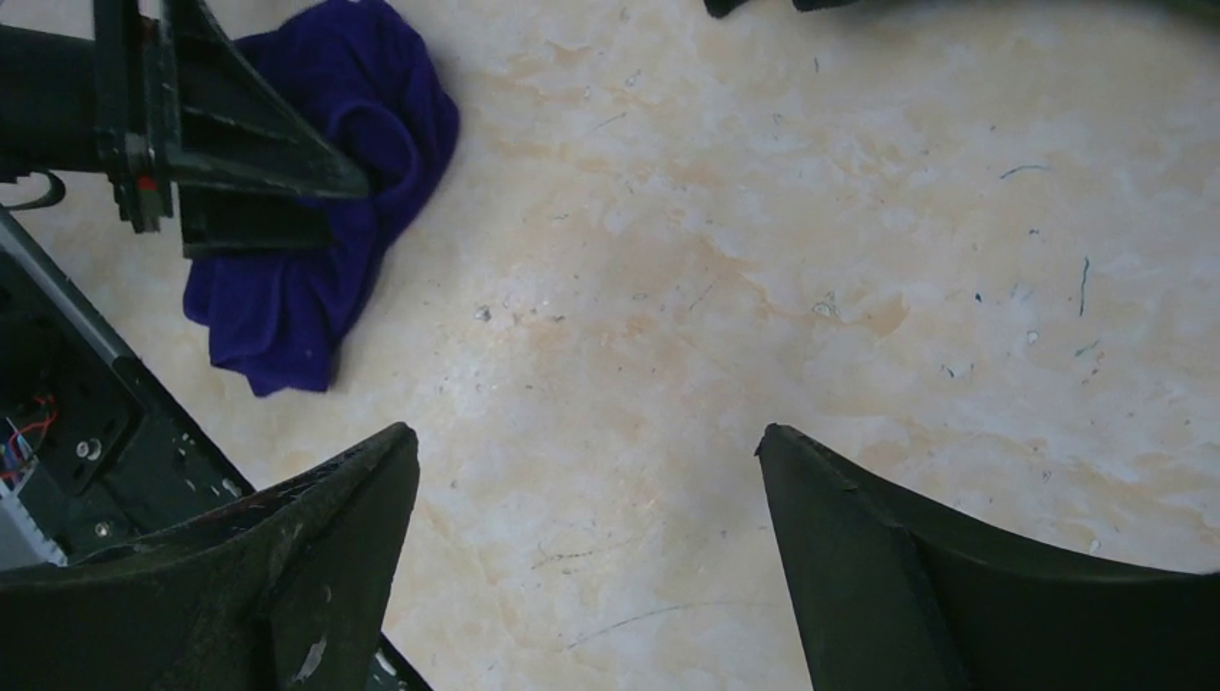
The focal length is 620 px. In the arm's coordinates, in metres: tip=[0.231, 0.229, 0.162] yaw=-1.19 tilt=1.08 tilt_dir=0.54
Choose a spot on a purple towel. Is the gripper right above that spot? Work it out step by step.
Purple towel: pixel (344, 64)
Where the gripper would land: (688, 453)
Error right in the image ≈ -0.173 m
Error up in the image ≈ 0.204 m
Image right, in the arm's axes = (cos(yaw), sin(yaw)) = (cos(-1.19), sin(-1.19)) = (0.372, -0.928)
Image up, in the arm's axes = (-sin(yaw), cos(yaw)) = (0.928, 0.372)
Move = error right × image right + error up × image up = -0.173 × (0.372, -0.928) + 0.204 × (0.928, 0.372) = (0.125, 0.236) m
Goal = tip + move = (0.231, 0.229) + (0.125, 0.236) = (0.356, 0.465) m
Distance to move = √(0.125² + 0.236²) = 0.267 m
Lined up (within 0.02 m)? 0.267 ≥ 0.02, so no
